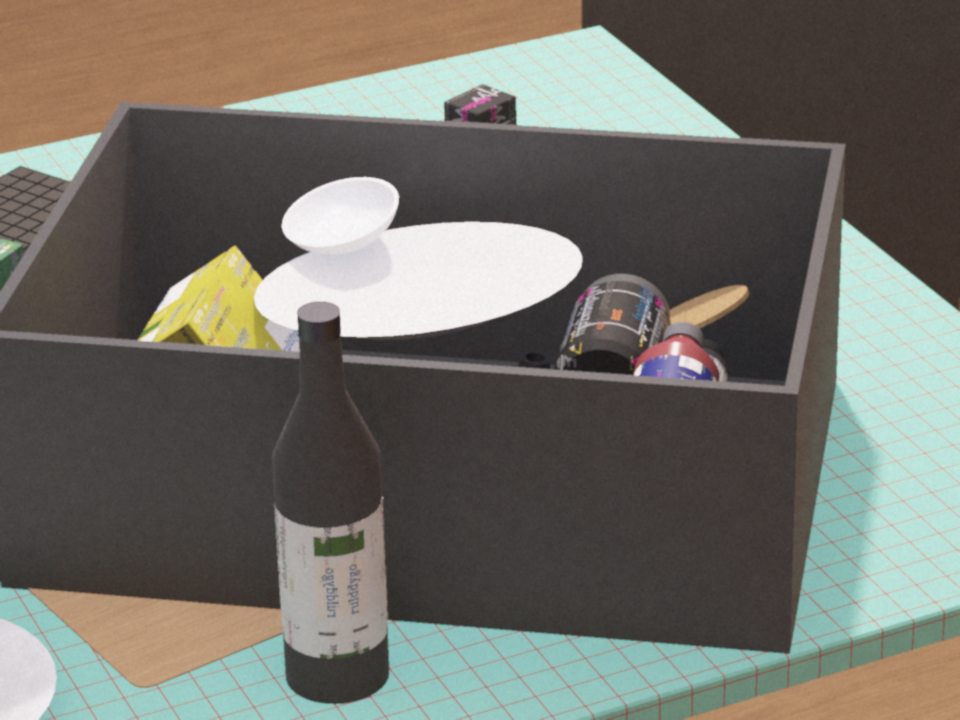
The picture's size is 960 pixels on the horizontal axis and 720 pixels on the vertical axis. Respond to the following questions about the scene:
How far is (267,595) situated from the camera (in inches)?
97.27

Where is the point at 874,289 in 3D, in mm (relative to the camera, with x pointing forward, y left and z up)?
(2892, -345, 62)

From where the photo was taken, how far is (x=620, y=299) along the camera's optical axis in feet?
8.359

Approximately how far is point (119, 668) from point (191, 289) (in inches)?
12.39

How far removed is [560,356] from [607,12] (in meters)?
1.540

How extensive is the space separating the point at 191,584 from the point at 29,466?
0.150 meters

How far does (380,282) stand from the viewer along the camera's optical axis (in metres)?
2.616

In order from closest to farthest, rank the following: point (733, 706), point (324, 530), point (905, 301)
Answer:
point (324, 530) < point (905, 301) < point (733, 706)

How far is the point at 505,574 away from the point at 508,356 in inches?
15.67

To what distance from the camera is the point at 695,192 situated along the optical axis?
8.790 ft

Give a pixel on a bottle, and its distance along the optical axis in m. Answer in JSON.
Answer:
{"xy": [329, 528], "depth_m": 2.297}

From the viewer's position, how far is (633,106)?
322.6 centimetres

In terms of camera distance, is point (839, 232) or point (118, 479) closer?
point (118, 479)

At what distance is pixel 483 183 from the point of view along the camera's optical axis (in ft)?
8.891

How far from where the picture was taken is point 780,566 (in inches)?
93.58

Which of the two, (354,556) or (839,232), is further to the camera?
(839,232)

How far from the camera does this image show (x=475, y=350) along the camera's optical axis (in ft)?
9.154

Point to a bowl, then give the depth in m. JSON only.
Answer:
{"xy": [341, 215], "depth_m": 2.680}

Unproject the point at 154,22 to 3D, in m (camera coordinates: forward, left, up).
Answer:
(5.613, 0.553, 0.573)
